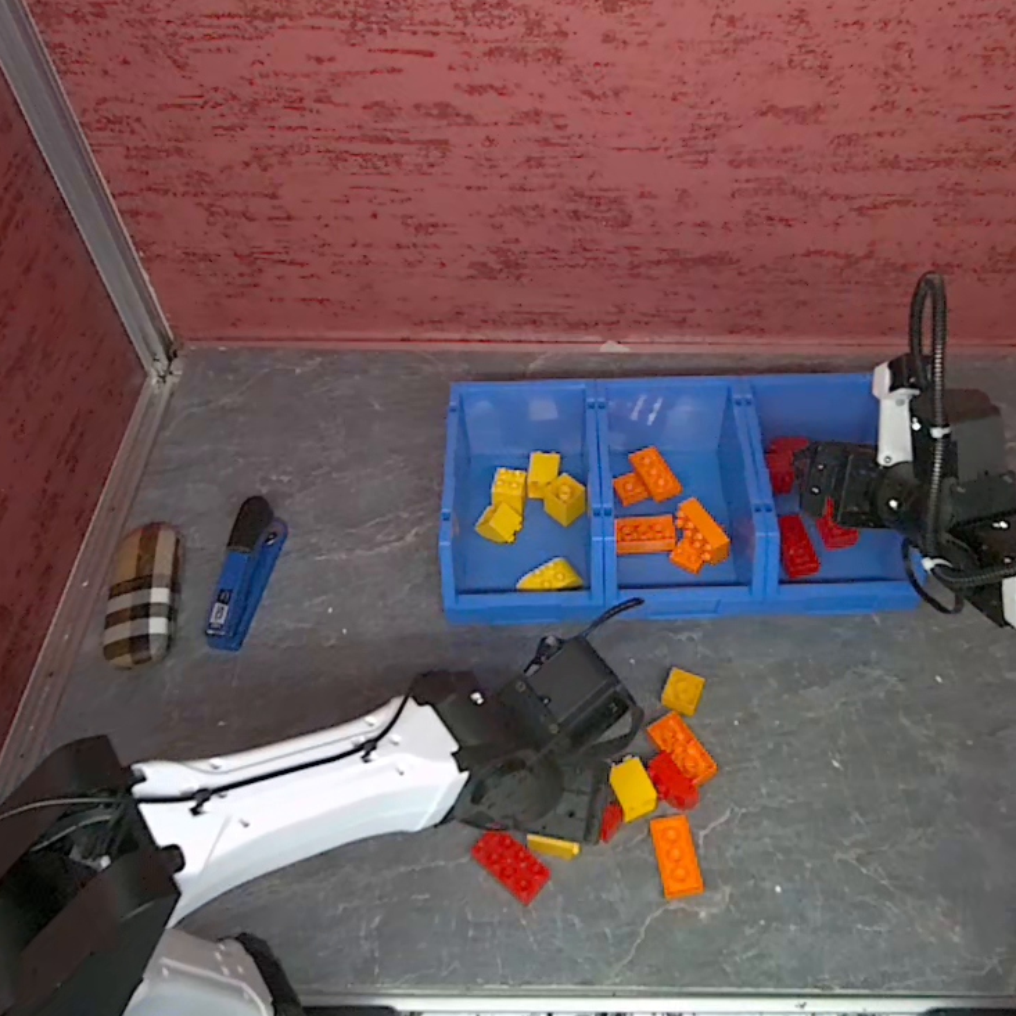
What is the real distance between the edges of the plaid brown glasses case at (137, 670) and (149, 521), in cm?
16.1
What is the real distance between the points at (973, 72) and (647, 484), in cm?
52.2
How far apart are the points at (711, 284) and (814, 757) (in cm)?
55.4
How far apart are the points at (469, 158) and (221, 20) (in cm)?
26.6
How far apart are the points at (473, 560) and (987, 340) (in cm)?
70.9
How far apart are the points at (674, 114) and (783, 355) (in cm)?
35.2
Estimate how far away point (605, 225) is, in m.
1.12
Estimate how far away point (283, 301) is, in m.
1.23
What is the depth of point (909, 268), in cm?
116.2
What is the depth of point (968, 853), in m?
0.86
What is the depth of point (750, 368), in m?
1.25
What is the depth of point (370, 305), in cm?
122.8
